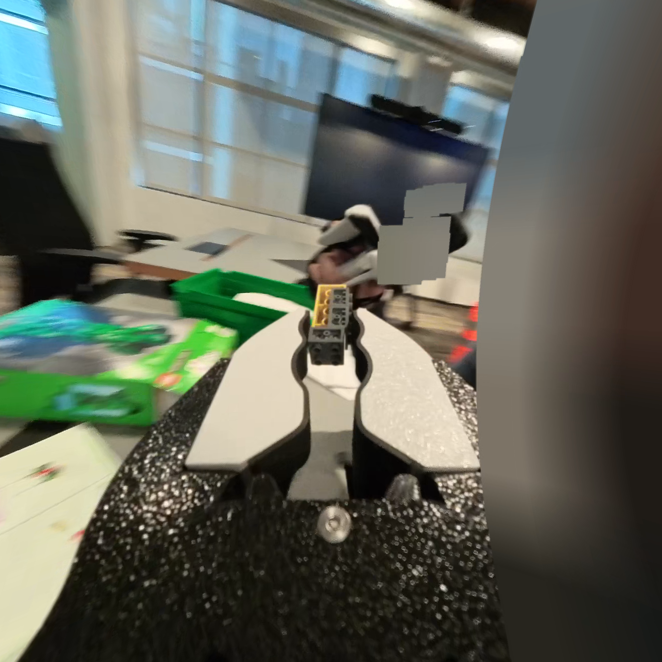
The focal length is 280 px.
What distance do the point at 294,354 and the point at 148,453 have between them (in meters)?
0.048

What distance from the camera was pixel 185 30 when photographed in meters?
3.072

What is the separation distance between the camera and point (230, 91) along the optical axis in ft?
10.883

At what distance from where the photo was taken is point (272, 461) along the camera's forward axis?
6.7 cm

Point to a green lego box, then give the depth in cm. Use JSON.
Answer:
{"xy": [89, 358], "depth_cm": 37.9}

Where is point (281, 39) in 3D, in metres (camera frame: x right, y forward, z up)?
(-0.562, 3.179, 3.341)

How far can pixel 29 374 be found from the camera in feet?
1.110

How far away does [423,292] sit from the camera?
419.3 cm

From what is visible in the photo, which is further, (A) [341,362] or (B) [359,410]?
(A) [341,362]

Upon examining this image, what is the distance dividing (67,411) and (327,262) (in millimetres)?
391

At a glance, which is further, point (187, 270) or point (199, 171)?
point (199, 171)

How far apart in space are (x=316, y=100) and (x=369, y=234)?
4.204m

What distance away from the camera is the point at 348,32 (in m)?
3.100

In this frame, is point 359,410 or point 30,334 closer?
point 359,410

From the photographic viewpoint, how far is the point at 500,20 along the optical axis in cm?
267.6

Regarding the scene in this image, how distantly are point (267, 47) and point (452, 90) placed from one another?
2240mm

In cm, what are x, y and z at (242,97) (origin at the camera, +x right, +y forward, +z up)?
(-107.1, 335.0, 282.1)

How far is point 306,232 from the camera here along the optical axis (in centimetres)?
391.4

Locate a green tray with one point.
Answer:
(229, 292)
